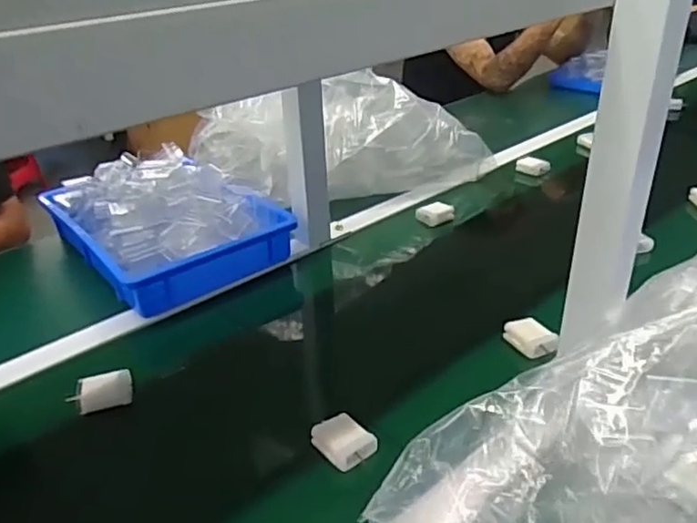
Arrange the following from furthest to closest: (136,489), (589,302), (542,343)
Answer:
(136,489) > (542,343) > (589,302)

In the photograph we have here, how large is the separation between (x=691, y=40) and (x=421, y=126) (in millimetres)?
1380

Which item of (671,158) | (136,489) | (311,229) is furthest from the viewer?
(671,158)

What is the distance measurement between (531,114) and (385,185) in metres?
0.808

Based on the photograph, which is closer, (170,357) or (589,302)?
(589,302)

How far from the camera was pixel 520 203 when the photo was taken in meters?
1.839

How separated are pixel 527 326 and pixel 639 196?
22.8cm

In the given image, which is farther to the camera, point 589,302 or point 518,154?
point 518,154

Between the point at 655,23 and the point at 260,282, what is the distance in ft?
1.915

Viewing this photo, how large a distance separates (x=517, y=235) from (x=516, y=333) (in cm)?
124.2

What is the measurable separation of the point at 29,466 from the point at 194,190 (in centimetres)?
41.9

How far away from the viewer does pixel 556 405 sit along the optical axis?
49.2 centimetres

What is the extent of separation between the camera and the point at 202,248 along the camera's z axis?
78.0cm

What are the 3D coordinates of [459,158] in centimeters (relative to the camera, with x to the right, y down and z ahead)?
(18.9, -17.5, 105.3)

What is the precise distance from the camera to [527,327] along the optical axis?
27.12 inches

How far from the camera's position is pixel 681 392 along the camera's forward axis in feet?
1.501

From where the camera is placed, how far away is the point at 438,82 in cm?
152.5

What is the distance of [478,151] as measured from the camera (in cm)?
106.0

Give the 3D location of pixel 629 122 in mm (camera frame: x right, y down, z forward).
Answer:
(213, -106, 468)

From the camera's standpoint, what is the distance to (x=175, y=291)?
2.525 feet

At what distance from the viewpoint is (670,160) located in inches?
89.60

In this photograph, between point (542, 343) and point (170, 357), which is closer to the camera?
point (542, 343)

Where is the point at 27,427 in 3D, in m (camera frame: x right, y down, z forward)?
(-0.342, 0.177, 0.668)
